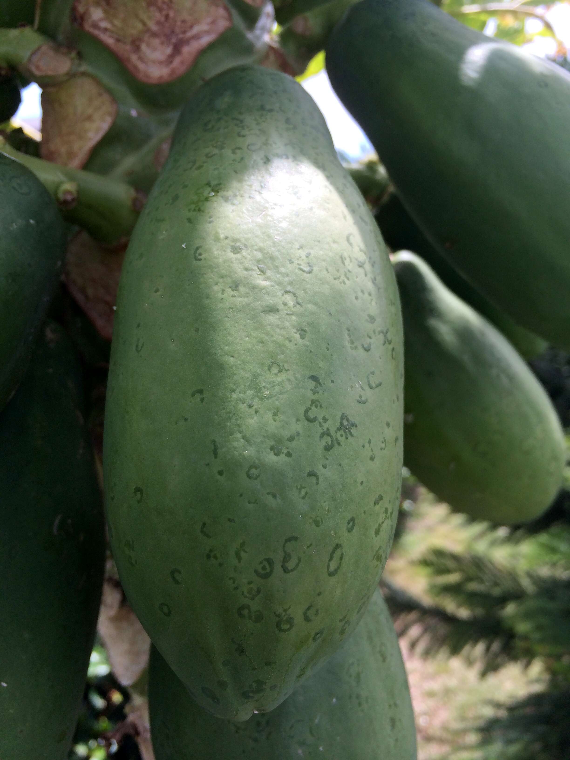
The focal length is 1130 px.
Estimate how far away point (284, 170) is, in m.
0.480
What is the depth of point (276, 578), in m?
0.420
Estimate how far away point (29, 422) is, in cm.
53.4
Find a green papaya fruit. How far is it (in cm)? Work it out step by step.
Pixel: (254, 400)
Edges: (245, 719), (258, 71)
Apparent size = √((258 − 245)² + (719 − 71)²) = 648 px
Real size ≈ 25.0 cm
Distance = focal length × real size / apparent size = 1130 × 25.0 / 648 = 43.6 cm
